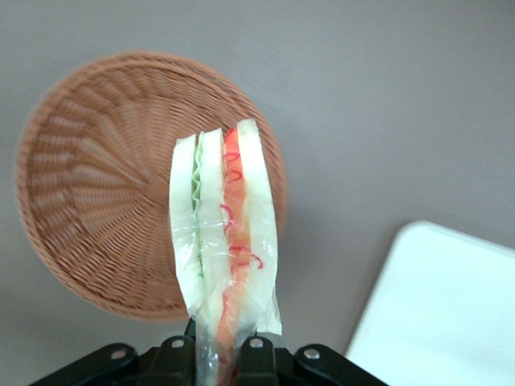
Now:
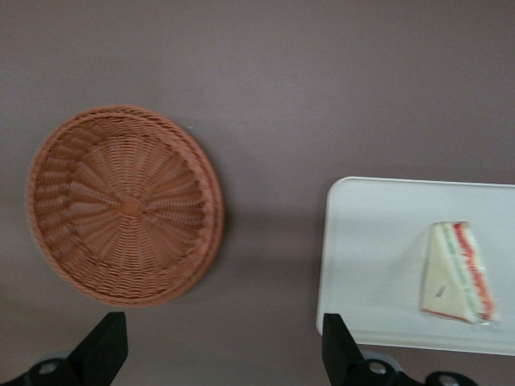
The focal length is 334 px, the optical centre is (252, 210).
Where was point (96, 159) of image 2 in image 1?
[129, 118]
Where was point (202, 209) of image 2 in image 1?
hidden
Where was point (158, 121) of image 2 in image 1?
[234, 95]
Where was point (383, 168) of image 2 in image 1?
[463, 224]
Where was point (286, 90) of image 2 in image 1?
[387, 103]
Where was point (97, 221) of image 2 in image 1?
[106, 197]
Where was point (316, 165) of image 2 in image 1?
[392, 201]
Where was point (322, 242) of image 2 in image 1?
[370, 288]
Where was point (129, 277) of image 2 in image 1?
[129, 276]
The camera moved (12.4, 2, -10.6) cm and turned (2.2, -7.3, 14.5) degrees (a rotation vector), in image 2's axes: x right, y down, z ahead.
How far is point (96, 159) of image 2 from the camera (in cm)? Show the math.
Same point in image 1: (129, 118)
Lens distortion: small
Without the rotation = (129, 118) rotated by (-2.2, 7.3, -14.5) degrees = (159, 162)
Disparity in x = 159 - 96 = 63 px
Pixels from centre = 159 - 252 = -93 px
Depth = (focal length × move right - pixels from centre × move ahead) / disparity = (334 × 12.4 - (-93) × (-10.6)) / 63 = (4141.6 - 985.8) / 63 = 3155.8 / 63 = 50.1 cm
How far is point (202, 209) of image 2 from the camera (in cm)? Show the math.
Same point in image 1: hidden, so can't triangulate
Depth ≈ 50.4 cm
